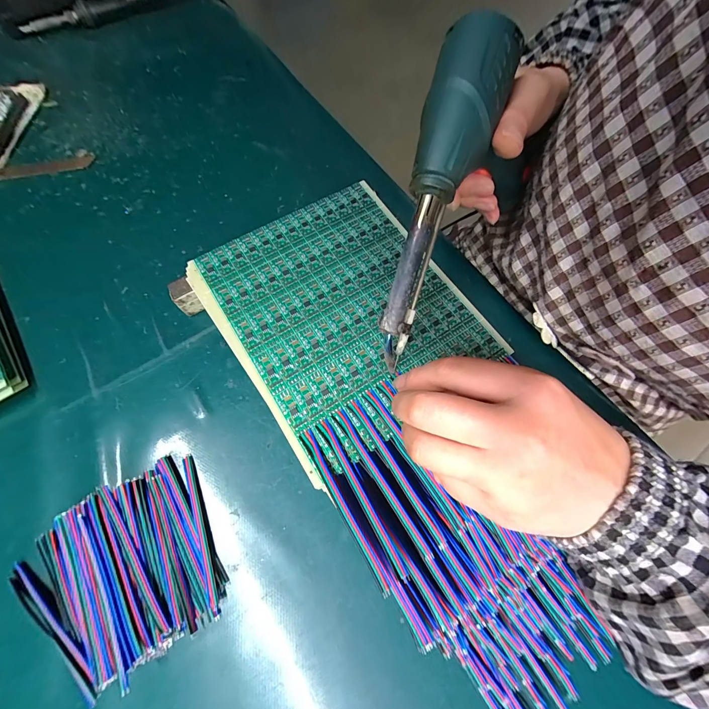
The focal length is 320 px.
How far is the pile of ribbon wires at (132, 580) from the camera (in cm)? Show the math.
Opposite edges: (22, 606), (201, 485)
Real size: about 13.4 cm
Apparent size = sqrt((201 - 22)^2 + (606 - 485)^2) = 216 px
Distance = focal length * real size / apparent size = 320 * 13.4 / 216 = 19.9 cm
